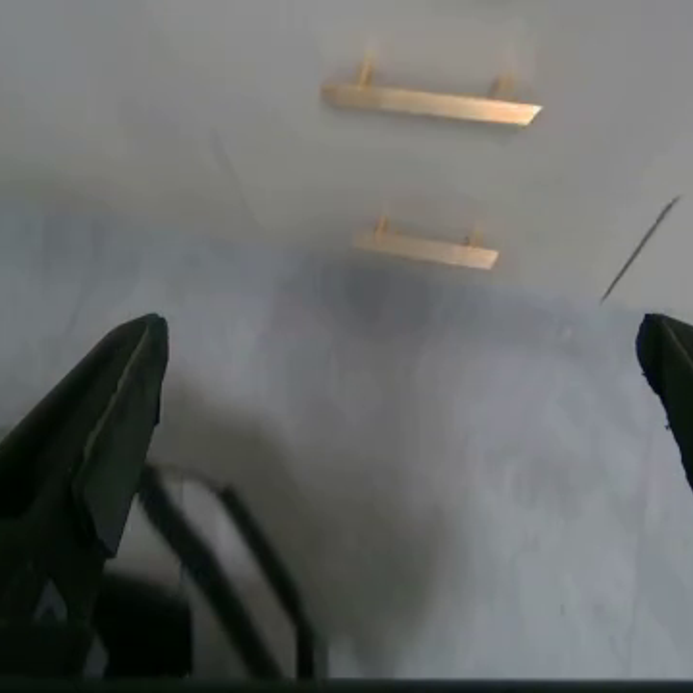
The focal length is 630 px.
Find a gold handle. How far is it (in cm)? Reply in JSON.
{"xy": [476, 108], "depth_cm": 43.3}
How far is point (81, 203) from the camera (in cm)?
78.5
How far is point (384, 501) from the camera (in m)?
0.81
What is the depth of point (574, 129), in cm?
45.1
